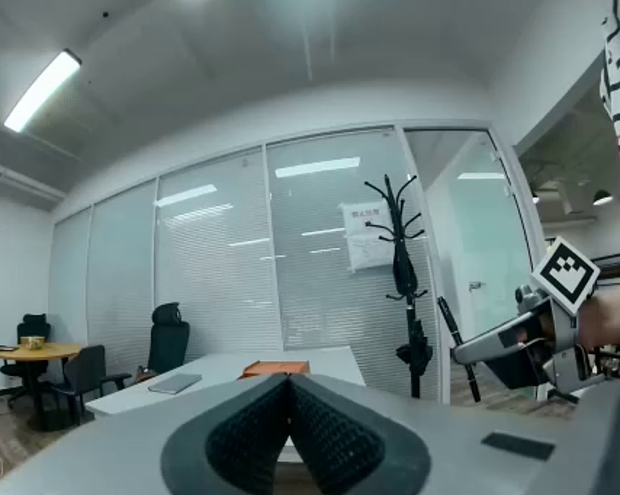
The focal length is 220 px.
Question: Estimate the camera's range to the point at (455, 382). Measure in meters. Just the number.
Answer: 1.29

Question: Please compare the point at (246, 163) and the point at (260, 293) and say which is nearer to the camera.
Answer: point at (260, 293)

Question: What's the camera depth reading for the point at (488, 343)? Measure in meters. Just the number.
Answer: 0.20

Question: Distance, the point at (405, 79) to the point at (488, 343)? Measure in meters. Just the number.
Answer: 2.54

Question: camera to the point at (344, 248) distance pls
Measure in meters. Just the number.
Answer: 1.53

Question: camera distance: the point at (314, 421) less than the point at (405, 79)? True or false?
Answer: True.

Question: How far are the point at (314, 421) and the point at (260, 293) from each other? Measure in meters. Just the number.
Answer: 1.50

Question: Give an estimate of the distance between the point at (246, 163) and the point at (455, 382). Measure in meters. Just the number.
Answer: 2.38

